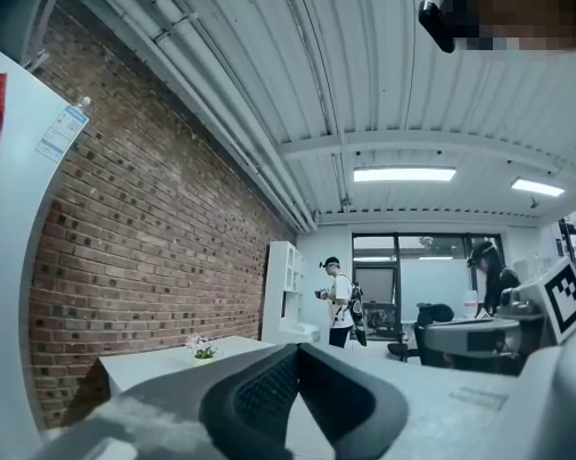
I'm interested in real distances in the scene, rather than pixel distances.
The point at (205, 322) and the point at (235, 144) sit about 1.59m from each other.
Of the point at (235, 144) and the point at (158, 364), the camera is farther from the point at (235, 144).
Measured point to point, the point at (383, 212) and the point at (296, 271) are 1.96m apart.
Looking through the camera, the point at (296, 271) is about 2.49m away.
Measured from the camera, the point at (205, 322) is 1.19m away.
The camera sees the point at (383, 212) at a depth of 2.97m.
